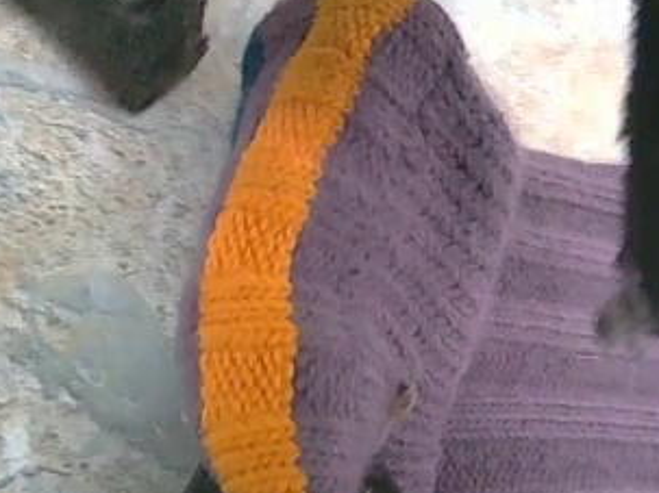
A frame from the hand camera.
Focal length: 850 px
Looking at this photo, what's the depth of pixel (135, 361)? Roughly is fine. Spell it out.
eleven centimetres
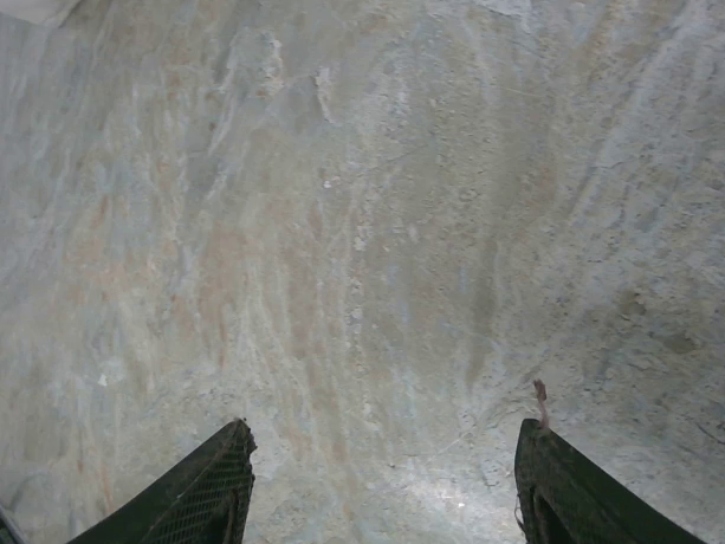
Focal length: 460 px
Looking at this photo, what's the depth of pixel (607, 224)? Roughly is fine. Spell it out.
twelve centimetres
